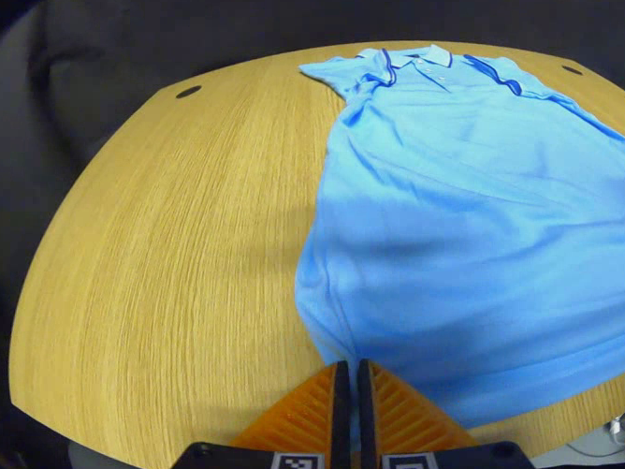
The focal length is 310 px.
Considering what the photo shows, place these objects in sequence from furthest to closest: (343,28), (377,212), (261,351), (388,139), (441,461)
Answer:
1. (343,28)
2. (388,139)
3. (377,212)
4. (261,351)
5. (441,461)

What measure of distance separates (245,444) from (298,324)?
0.305 feet

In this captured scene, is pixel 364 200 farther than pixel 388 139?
No

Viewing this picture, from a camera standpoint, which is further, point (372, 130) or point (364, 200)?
point (372, 130)

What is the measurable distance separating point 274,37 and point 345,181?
586 millimetres

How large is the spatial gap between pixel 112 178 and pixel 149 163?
69mm

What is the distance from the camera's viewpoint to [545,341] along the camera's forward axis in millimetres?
115

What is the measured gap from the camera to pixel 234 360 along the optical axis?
15.6 cm

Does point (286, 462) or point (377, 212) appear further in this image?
point (377, 212)

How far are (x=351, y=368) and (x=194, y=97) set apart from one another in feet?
1.851

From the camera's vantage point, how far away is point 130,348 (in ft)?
0.570

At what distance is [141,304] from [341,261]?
15.6cm

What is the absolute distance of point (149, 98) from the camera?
638mm

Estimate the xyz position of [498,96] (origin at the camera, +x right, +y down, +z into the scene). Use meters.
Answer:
(0.226, -0.207, 0.289)

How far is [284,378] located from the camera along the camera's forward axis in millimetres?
144

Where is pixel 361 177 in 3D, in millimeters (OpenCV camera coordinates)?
(36, -49, 218)

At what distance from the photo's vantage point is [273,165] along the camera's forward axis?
0.269 meters

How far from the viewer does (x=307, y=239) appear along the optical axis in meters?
0.202

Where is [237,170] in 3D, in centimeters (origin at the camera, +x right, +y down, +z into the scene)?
(-7.3, -6.9, 27.6)

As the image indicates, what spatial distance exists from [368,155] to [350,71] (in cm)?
26.8

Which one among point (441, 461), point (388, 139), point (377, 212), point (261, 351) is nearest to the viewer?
point (441, 461)

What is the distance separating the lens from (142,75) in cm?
56.5

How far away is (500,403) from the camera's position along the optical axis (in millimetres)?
104
